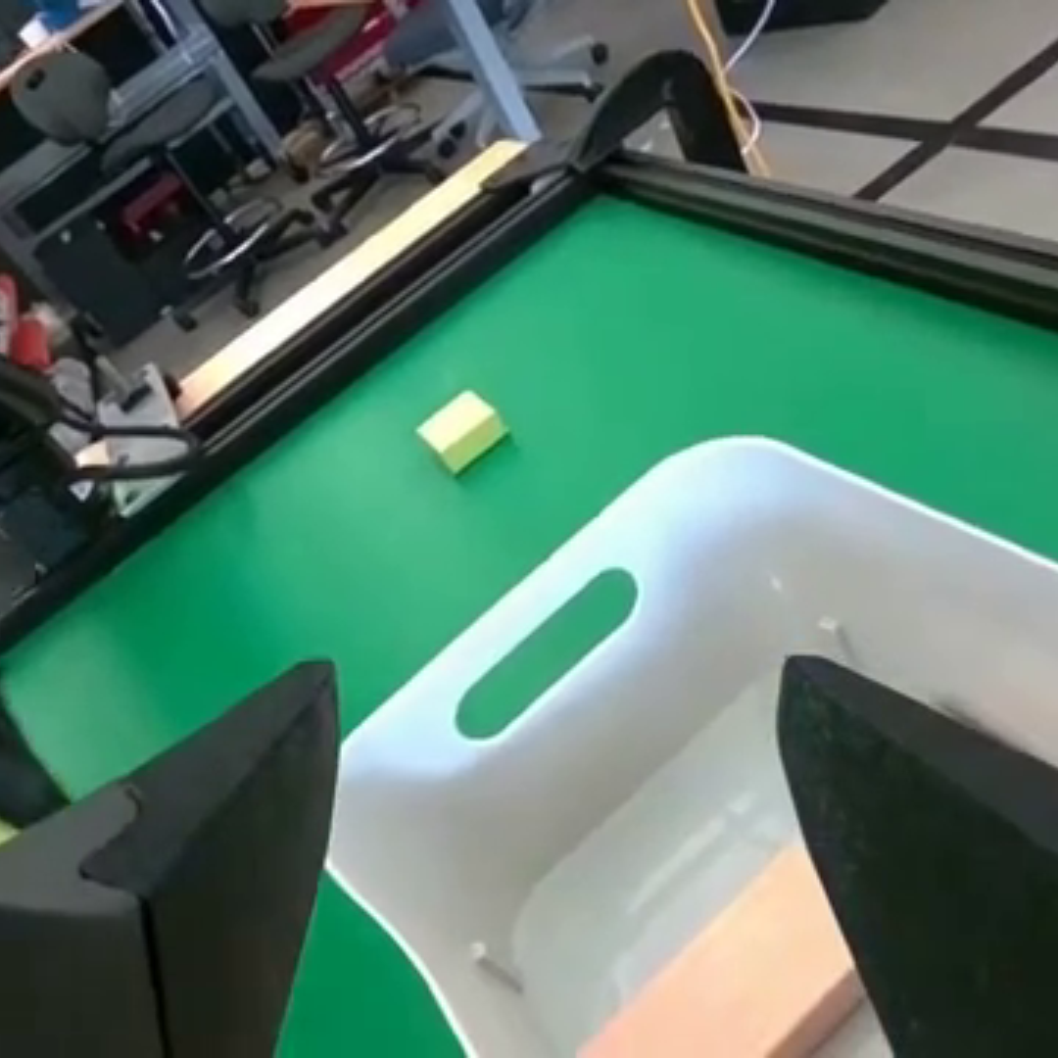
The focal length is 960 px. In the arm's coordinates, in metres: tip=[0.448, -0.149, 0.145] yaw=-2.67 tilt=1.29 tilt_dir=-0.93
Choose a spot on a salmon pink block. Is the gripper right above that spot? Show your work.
Salmon pink block: pixel (768, 947)
Going straight down, the gripper lands: below the picture
Offset right in the picture ≈ -0.008 m
Offset up in the picture ≈ 0.030 m
Picture right, in the arm's axes = (cos(yaw), sin(yaw)) = (cos(-2.67), sin(-2.67)) = (-0.891, -0.454)
Picture up, in the arm's axes = (-sin(yaw), cos(yaw)) = (0.454, -0.891)
Move = offset right × picture right + offset up × picture up = -0.008 × (-0.891, -0.454) + 0.030 × (0.454, -0.891) = (0.021, -0.023) m
Goal = tip + move = (0.448, -0.149) + (0.021, -0.023) = (0.469, -0.172) m
Distance to move = √(0.021² + (-0.023)²) = 0.031 m
Lined up (within 0.02 m)? 0.031 ≥ 0.02, so no
